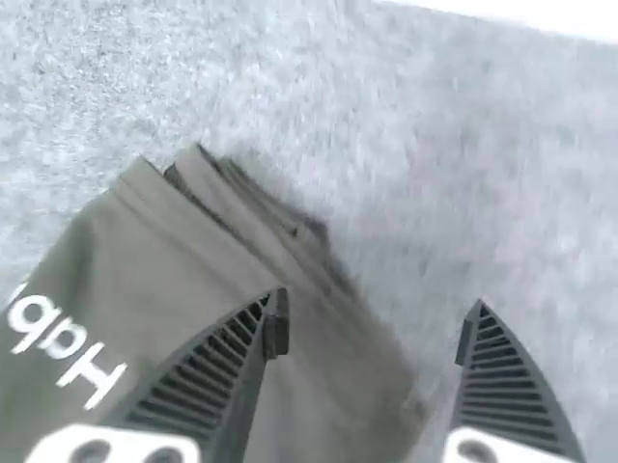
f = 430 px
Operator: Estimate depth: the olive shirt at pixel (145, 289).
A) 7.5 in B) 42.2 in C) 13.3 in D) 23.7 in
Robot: A) 7.5 in
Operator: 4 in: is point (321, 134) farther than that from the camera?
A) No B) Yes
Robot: B) Yes
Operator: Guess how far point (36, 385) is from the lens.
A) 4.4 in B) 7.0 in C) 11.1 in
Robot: B) 7.0 in
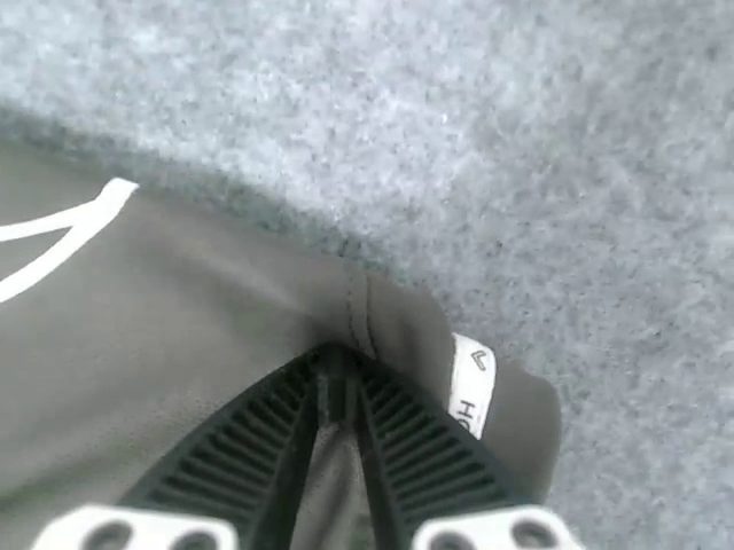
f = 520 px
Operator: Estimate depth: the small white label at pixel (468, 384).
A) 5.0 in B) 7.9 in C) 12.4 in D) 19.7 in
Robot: A) 5.0 in
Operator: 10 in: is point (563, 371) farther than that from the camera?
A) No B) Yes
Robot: A) No
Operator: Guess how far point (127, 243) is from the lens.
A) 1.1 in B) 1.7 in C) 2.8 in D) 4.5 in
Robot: D) 4.5 in
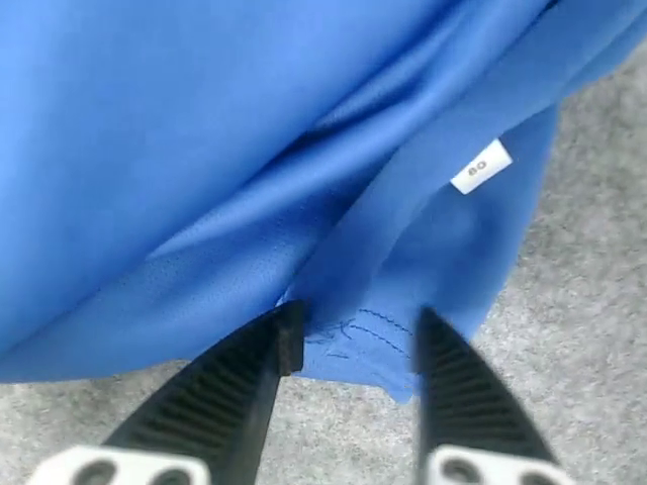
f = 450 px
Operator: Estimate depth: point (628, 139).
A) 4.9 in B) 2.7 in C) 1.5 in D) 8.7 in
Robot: A) 4.9 in
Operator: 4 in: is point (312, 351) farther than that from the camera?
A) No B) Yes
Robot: B) Yes
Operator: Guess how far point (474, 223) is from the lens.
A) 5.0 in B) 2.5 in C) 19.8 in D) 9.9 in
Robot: A) 5.0 in
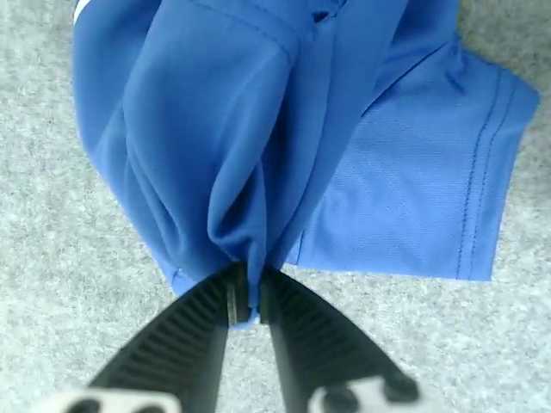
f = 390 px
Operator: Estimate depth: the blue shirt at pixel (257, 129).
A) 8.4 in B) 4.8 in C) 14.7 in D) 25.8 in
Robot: B) 4.8 in
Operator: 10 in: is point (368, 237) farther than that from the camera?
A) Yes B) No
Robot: B) No
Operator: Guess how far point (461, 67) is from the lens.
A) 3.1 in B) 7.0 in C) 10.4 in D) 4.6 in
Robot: B) 7.0 in
